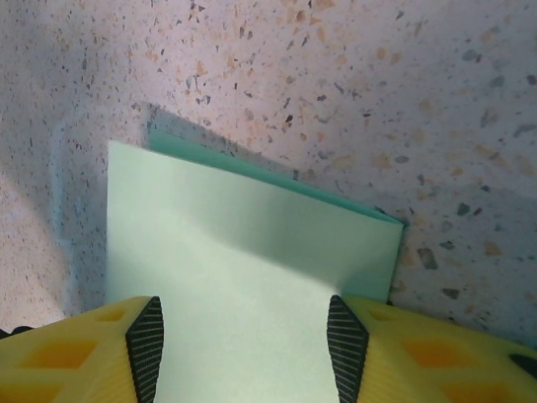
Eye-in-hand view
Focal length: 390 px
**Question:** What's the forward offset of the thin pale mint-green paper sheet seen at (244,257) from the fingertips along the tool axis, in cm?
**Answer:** Approximately 2.4 cm

